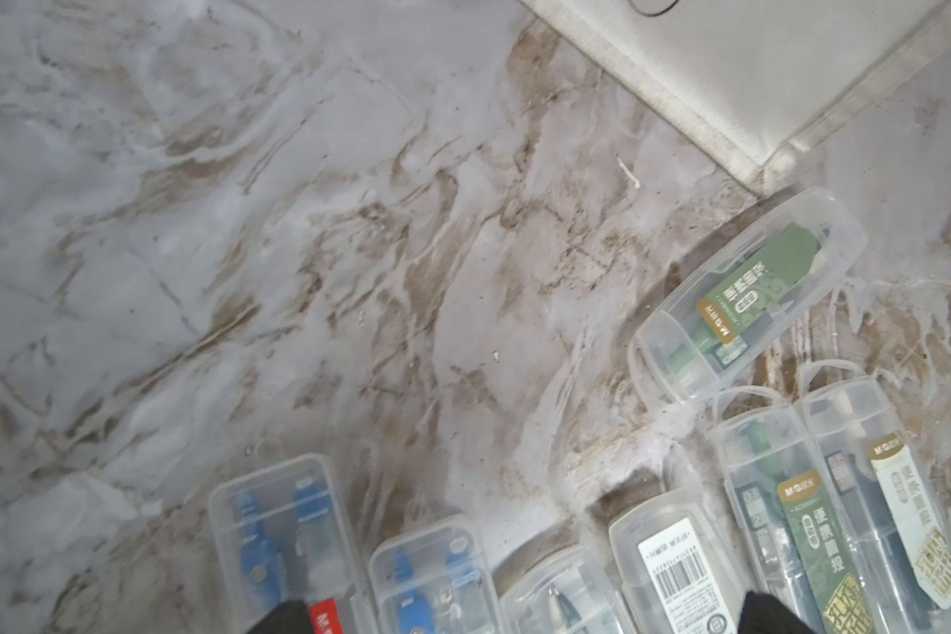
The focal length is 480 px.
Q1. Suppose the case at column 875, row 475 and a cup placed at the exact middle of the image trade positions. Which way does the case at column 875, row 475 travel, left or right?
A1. Left

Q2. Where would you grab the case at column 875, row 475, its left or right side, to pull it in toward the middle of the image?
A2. Left

